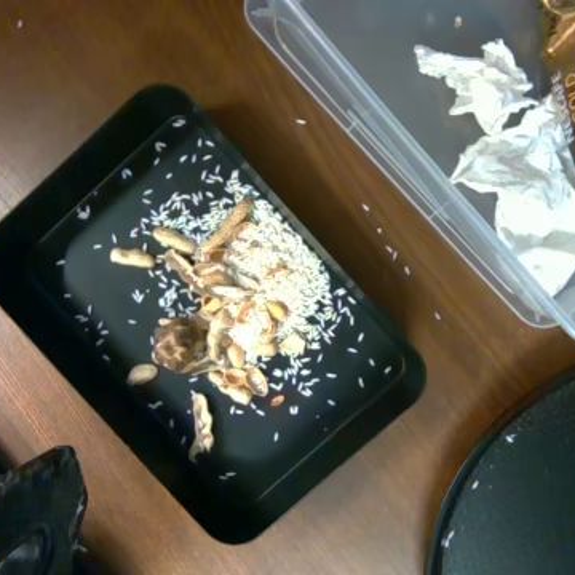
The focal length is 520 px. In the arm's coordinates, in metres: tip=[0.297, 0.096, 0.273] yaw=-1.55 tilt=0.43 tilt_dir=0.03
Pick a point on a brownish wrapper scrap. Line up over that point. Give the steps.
Brownish wrapper scrap: at (571, 53)
Where the gripper would land: (339, 327)
Offset right in the image ≈ 0.148 m
Offset up in the image ≈ 0.182 m
Image right, in the arm's axes = (cos(yaw), sin(yaw)) = (cos(-1.55), sin(-1.55)) = (0.021, -1.000)
Image up, in the arm's axes = (-sin(yaw), cos(yaw)) = (1.000, 0.021)
Move = offset right × image right + offset up × image up = 0.148 × (0.021, -1.000) + 0.182 × (1.000, 0.021) = (0.185, -0.144) m
New position = tip + move = (0.297, 0.096) + (0.185, -0.144) = (0.482, -0.048) m
Length of the move = √(0.185² + (-0.144)²) = 0.234 m
Lined up before the move (within 0.02 m)? 0.234 ≥ 0.02, so no
